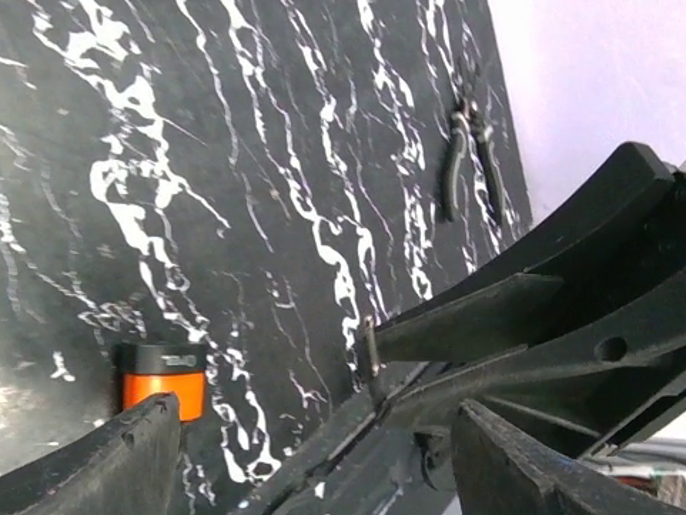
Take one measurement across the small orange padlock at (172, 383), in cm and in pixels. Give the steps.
True size ≈ 4.3 cm
Edges: (123, 383), (204, 383)
Size in the image = 204 - 123 = 81 px
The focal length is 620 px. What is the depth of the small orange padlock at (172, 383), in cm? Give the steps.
Depth = focal length · true size / size in the image = 620 · 4.3 / 81 = 32.9 cm
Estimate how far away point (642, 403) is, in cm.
20.7
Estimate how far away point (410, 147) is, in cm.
54.0
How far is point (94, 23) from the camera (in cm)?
31.2
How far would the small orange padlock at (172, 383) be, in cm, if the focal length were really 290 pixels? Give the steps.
Depth = focal length · true size / size in the image = 290 · 4.3 / 81 = 15.4 cm
